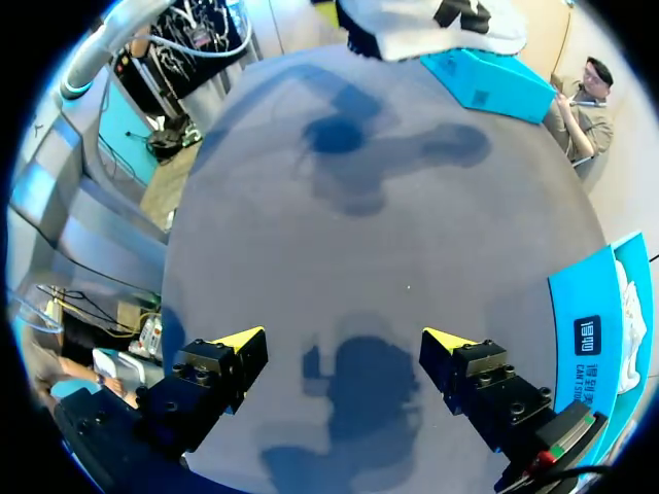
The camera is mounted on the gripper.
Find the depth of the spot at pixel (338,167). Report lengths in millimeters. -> approx. 323mm
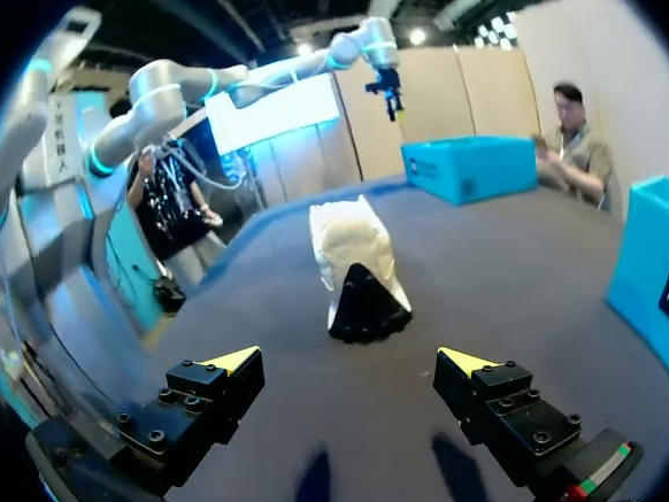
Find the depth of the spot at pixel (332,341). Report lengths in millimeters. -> approx. 251mm
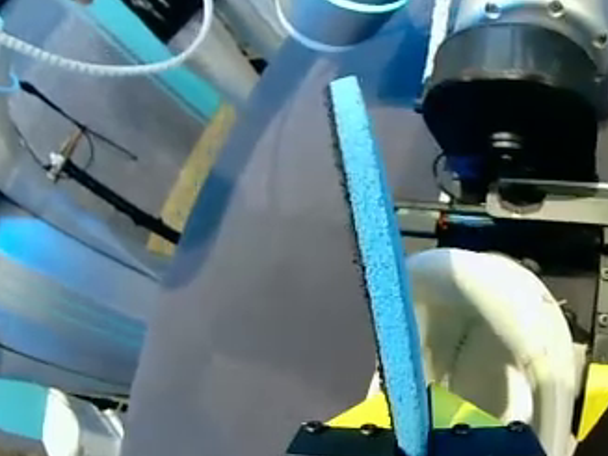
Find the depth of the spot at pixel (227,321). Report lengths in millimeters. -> approx. 327mm
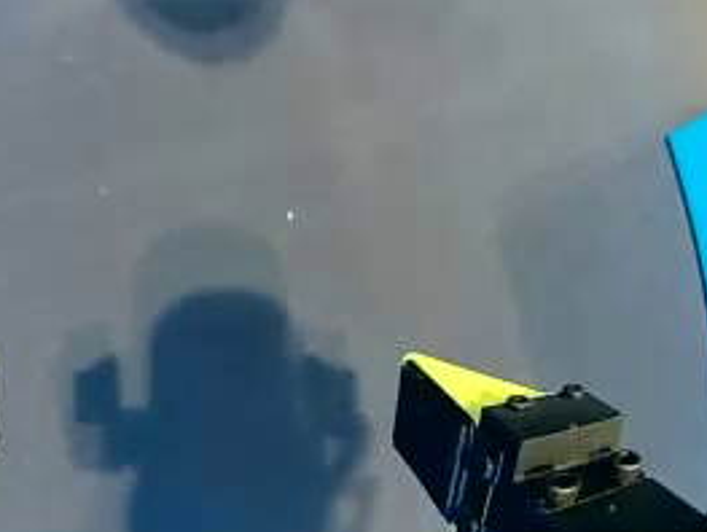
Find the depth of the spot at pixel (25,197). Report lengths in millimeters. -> approx. 228mm
